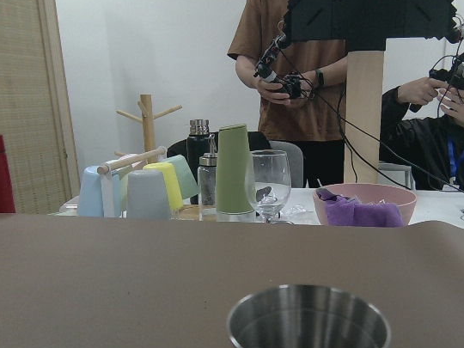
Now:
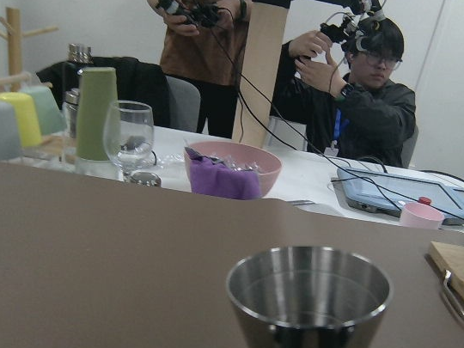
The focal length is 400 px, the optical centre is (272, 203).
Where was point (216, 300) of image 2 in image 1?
[425, 320]
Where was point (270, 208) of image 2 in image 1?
[431, 231]
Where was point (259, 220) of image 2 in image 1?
[425, 242]
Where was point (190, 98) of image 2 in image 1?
[293, 157]
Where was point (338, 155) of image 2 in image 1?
[459, 190]
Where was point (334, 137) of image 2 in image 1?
[451, 174]
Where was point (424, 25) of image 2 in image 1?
out of view
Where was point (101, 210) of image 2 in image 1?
[265, 248]
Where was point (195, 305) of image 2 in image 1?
[404, 326]
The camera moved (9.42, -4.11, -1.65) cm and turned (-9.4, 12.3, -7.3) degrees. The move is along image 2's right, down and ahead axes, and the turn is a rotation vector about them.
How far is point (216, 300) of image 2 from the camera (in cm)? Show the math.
In image 1: (425, 320)
Lens distortion: small
Corrected for the turn = (425, 320) rotated by (9.4, -12.3, 7.3) degrees = (319, 259)
Disparity in x = 319 − 216 = 103 px
Pixels from centre = 319 − 272 = 47 px
Depth = (focal length × move right − pixels from centre × move ahead) ÷ disparity = (400 × 9.42 − 47 × (-1.65)) ÷ 103 = (3768 − (-77.55)) ÷ 103 = 3845.55 ÷ 103 = 37.3 cm
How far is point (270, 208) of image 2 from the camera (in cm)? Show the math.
In image 1: (431, 231)
Lens distortion: small
Corrected for the turn = (431, 231) rotated by (9.4, -12.3, 7.3) degrees = (338, 179)
Disparity in x = 338 − 270 = 68 px
Pixels from centre = 338 − 272 = 66 px
Depth = (focal length × move right − pixels from centre × move ahead) ÷ disparity = (400 × 9.42 − 66 × (-1.65)) ÷ 68 = (3768 − (-108.9)) ÷ 68 = 3876.9 ÷ 68 = 57.0 cm
